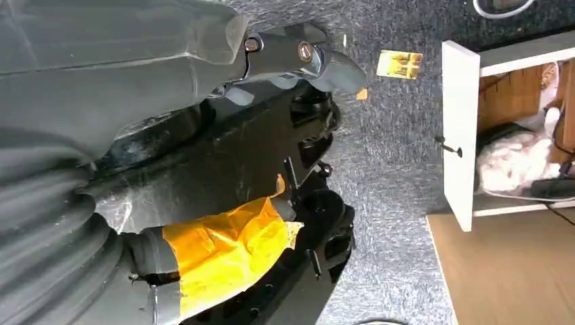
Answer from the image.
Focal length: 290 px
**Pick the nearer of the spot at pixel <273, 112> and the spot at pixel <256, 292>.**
spot at pixel <273, 112>

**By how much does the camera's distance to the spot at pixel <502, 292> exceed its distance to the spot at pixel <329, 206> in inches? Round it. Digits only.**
6

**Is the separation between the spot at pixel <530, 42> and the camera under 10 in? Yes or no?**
No

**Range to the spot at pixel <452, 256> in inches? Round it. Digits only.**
23

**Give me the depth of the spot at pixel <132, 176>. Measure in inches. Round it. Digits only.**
5

